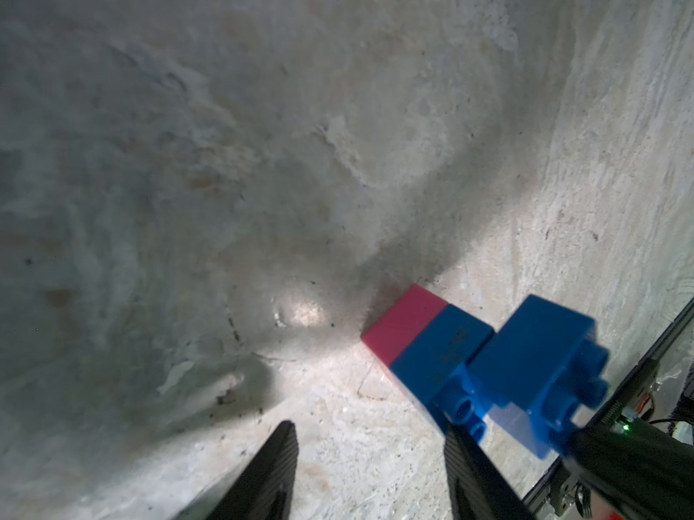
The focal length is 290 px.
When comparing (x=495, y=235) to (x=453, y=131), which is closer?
(x=453, y=131)

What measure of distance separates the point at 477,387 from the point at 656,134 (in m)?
0.22

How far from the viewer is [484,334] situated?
91 mm

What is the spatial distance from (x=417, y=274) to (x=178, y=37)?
0.322 feet

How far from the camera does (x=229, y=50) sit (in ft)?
0.24

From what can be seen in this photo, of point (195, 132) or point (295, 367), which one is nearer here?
point (195, 132)

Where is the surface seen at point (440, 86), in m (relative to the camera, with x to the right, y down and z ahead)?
(0.032, -0.056, 0.100)

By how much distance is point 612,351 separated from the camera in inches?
10.24

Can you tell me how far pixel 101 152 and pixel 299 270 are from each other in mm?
54

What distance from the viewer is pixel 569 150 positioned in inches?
5.62

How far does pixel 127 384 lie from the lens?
0.272 feet

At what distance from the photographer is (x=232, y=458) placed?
0.10 metres

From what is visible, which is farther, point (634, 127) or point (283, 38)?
point (634, 127)

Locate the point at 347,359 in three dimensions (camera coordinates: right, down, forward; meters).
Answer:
(0.000, 0.037, 0.115)

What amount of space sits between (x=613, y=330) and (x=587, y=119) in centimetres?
20.2

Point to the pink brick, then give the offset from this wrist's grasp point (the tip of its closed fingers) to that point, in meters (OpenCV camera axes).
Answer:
[406, 315], offset (0.016, -0.032, 0.017)

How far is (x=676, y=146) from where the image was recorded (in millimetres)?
201

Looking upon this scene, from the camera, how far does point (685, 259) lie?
11.41 inches
